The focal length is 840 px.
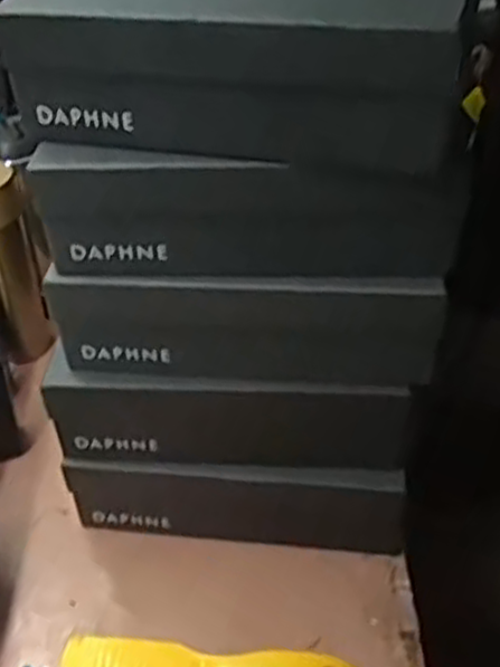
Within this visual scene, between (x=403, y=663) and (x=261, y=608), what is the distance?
0.403ft

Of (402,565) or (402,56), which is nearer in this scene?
(402,56)

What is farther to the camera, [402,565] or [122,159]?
[402,565]

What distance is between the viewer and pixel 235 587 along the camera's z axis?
2.431ft

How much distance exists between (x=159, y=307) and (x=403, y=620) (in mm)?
336

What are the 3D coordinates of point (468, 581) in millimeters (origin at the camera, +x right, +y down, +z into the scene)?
(282, 321, 1122)

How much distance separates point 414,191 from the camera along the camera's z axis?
549 mm

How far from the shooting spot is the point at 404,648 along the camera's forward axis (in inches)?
27.70

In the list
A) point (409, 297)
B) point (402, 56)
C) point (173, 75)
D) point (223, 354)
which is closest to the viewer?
point (402, 56)

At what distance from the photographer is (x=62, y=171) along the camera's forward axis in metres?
0.574

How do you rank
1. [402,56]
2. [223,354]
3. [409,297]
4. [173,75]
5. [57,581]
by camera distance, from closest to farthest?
[402,56], [173,75], [409,297], [223,354], [57,581]

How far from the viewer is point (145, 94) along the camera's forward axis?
54.7cm

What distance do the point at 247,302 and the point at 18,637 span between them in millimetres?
367

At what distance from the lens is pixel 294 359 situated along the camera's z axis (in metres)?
0.650

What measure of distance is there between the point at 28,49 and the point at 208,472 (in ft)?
1.206

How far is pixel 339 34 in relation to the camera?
0.476m

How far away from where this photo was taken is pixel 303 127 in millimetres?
527

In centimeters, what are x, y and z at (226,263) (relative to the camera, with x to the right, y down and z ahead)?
(-1.7, -5.1, 61.3)

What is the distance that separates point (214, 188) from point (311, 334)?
134 mm

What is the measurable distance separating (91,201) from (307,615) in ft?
1.293

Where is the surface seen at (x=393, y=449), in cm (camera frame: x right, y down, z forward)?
(18.2, 14.8, 109.6)

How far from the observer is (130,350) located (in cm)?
67.2
